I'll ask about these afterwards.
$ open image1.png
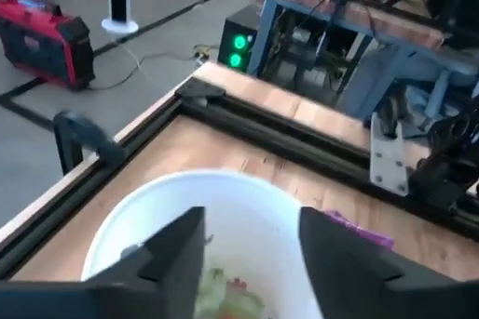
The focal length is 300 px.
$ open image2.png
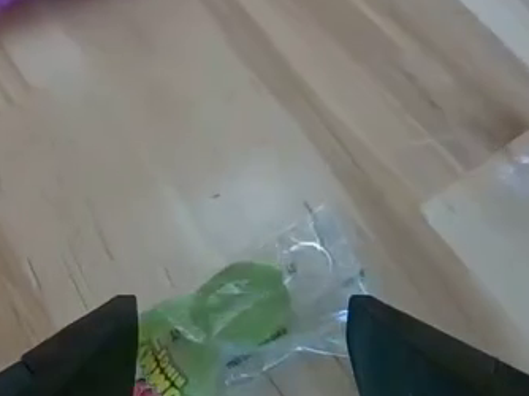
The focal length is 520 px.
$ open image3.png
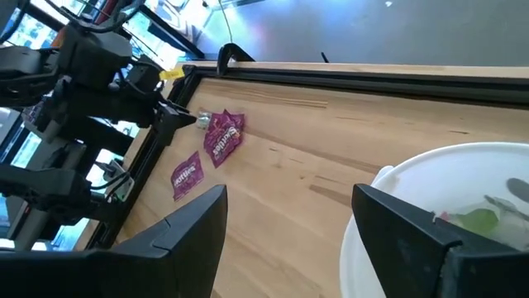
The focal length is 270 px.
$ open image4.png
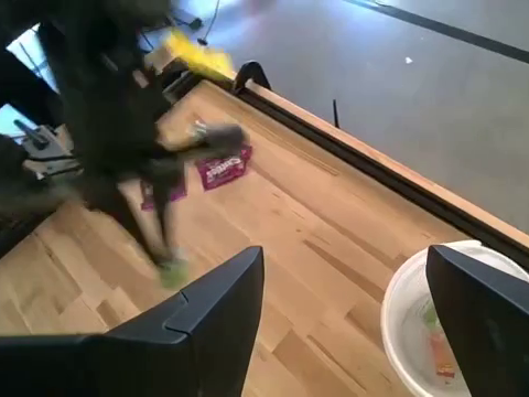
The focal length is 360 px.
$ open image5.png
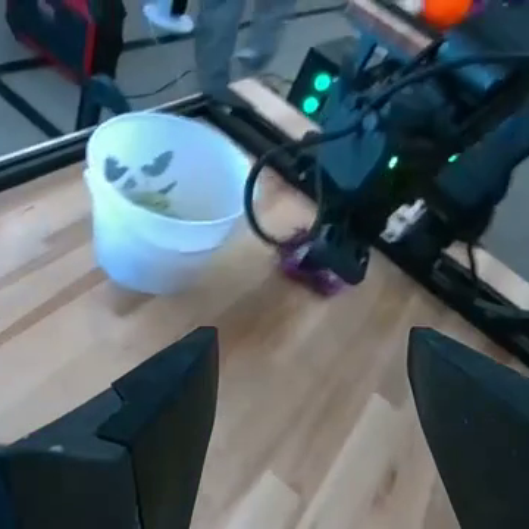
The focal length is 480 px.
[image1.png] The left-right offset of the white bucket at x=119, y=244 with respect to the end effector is 3 inches to the left.
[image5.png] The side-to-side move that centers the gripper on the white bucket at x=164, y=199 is 5 inches to the left.
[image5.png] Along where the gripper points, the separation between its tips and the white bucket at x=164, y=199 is 16 inches.
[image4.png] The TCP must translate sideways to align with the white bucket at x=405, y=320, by 3 inches to the right.
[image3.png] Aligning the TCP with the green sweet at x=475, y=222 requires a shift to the right.
